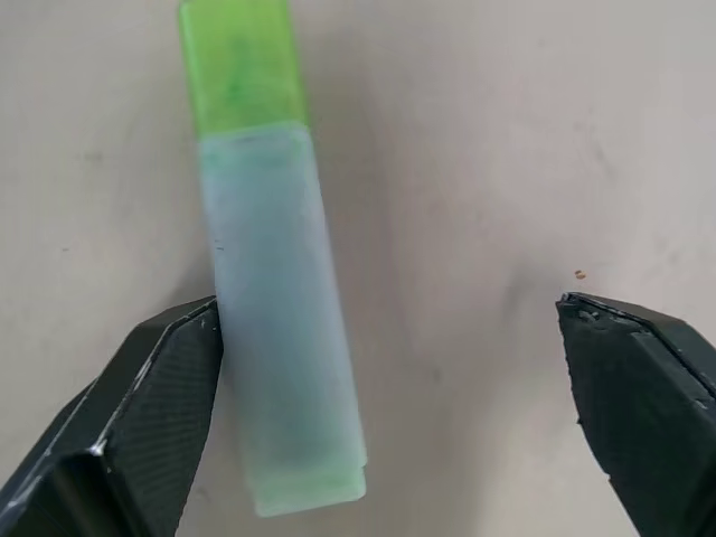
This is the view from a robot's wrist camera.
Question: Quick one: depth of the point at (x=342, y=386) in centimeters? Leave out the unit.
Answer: 9.0

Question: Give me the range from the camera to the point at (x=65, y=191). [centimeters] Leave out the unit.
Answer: 10.1

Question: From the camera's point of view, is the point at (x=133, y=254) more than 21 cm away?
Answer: no

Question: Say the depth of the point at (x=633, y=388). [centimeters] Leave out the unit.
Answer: 7.0

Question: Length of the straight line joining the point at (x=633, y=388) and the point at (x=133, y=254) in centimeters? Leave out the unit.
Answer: 10.3

